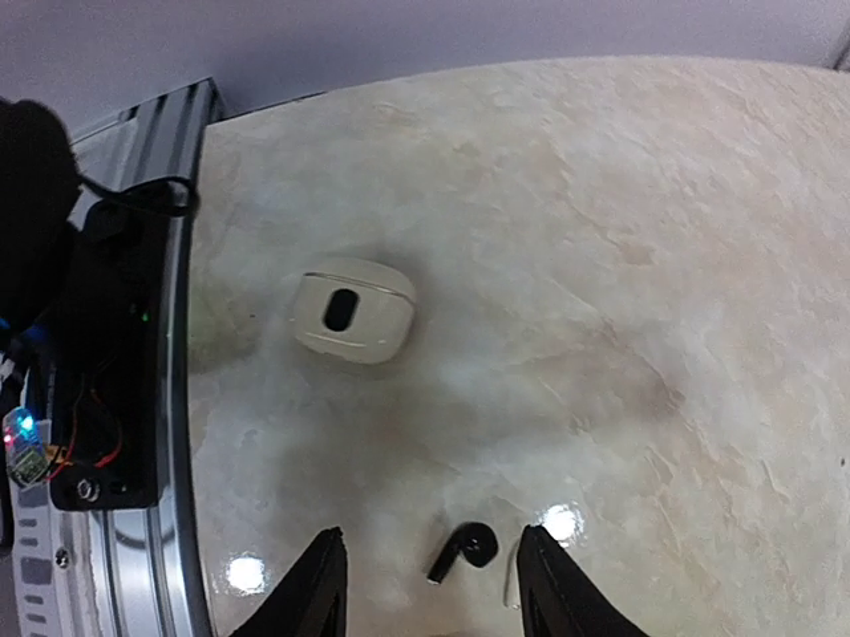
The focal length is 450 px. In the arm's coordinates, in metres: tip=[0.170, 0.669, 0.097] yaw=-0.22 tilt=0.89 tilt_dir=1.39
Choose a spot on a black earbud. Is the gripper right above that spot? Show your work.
Black earbud: at (473, 540)
Where the gripper would land: (442, 539)
Error right in the picture ≈ 0.013 m
Error up in the picture ≈ -0.001 m
Picture right, in the arm's axes = (cos(yaw), sin(yaw)) = (cos(-0.22), sin(-0.22)) = (0.976, -0.218)
Picture up, in the arm's axes = (-sin(yaw), cos(yaw)) = (0.218, 0.976)
Move = error right × picture right + error up × picture up = 0.013 × (0.976, -0.218) + (-0.001) × (0.218, 0.976) = (0.012, -0.004) m
New position = tip + move = (0.170, 0.669) + (0.012, -0.004) = (0.182, 0.665) m
Length of the move = √(0.012² + (-0.004)²) = 0.013 m
Lined up (within 0.02 m)? 0.013 < 0.02, so yes
